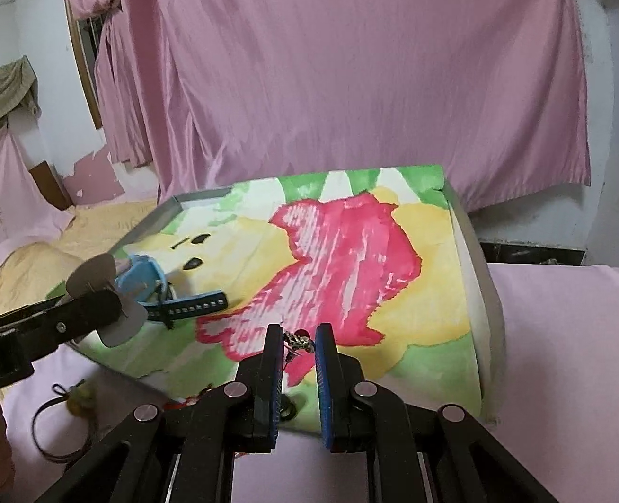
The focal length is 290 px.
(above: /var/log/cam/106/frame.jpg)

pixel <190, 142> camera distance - 85.4 centimetres
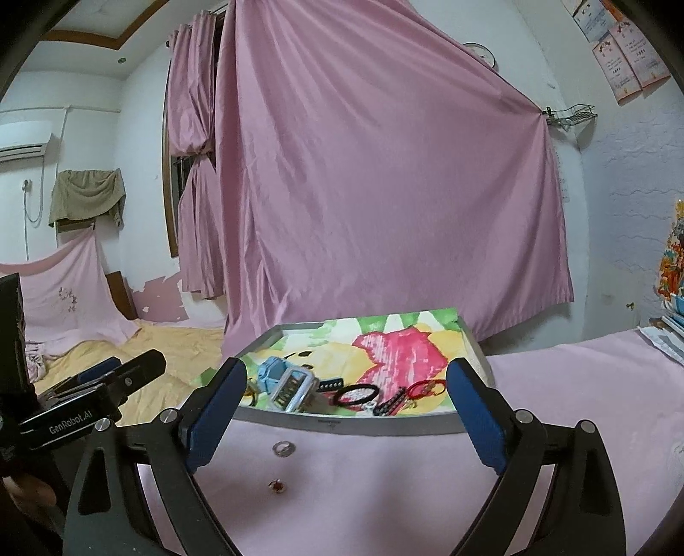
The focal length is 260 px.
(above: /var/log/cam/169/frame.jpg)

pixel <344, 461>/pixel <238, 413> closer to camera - pixel <344, 461>
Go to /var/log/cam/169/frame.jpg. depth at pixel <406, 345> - 40.6 centimetres
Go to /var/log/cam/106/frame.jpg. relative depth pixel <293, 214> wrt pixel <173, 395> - 14.8 centimetres
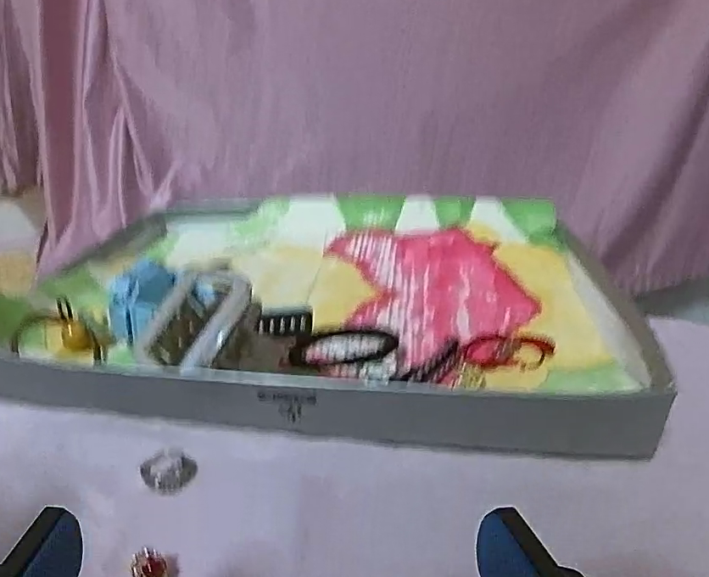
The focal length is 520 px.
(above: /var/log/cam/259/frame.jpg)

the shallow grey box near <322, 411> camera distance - 20.3 centimetres
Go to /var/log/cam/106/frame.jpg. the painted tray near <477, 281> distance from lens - 16.6 centimetres
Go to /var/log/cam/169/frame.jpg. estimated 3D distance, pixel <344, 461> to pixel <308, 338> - 29.2 centimetres
